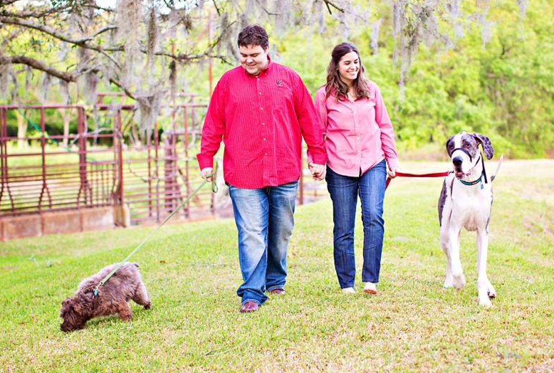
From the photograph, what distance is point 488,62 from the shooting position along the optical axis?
2193cm

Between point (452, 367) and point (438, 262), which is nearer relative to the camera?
point (452, 367)

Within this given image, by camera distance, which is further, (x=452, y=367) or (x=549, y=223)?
(x=549, y=223)

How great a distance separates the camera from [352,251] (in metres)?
4.65

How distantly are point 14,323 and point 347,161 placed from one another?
9.35ft

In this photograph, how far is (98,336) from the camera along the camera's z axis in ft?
13.8

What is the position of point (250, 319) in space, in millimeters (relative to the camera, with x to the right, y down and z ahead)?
(-182, 908, 4252)

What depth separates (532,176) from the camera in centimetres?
1320

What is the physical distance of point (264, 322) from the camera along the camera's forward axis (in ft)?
13.7

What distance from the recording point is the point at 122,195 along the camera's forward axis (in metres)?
12.8

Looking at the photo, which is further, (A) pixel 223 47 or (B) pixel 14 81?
(B) pixel 14 81

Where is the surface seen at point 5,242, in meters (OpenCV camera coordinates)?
(-4.70, 0.97, 10.96)

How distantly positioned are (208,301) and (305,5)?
4.99 metres

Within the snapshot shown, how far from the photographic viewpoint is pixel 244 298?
4.47 meters

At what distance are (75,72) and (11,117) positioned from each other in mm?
24595

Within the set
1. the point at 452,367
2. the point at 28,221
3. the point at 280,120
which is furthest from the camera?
the point at 28,221

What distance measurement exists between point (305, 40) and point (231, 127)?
2015 cm

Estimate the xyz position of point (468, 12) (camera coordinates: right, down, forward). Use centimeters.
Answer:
(659, -600, 2107)

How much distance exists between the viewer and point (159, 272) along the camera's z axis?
6.20m

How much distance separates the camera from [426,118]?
20924mm

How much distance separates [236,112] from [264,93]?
0.78ft

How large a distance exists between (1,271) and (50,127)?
26.7 metres

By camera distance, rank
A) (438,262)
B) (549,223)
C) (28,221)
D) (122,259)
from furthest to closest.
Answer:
(28,221) → (549,223) → (122,259) → (438,262)
